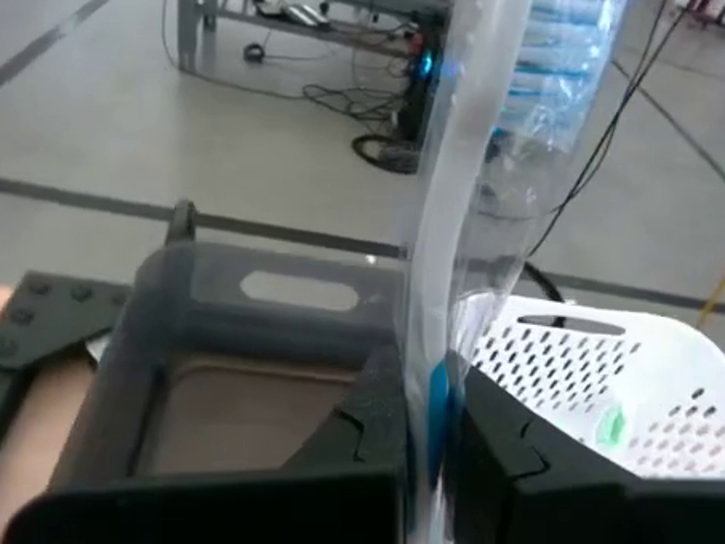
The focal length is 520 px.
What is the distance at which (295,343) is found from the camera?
280 millimetres

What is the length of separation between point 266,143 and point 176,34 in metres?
0.939

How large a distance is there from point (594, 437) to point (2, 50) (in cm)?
274.3

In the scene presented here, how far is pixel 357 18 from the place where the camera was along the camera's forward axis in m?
2.589

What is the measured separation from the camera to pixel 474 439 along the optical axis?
7.1cm

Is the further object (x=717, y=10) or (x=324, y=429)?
(x=717, y=10)

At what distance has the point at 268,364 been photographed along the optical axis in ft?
0.940

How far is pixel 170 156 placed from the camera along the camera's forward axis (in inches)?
76.20

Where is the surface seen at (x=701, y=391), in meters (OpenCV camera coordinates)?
(0.172, 0.060, 0.257)

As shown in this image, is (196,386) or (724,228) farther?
(724,228)

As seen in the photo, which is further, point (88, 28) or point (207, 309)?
point (88, 28)

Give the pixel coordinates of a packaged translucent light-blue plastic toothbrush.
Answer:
(471, 192)

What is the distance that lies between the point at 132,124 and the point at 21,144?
0.391 m

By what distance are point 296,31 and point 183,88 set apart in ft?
1.975

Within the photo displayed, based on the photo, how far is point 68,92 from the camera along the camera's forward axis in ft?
6.883

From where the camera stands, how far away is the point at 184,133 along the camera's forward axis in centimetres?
206.6

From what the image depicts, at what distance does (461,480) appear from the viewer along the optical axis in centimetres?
7.7

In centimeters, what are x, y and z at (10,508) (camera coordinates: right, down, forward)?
(-14.4, 9.7, 21.2)
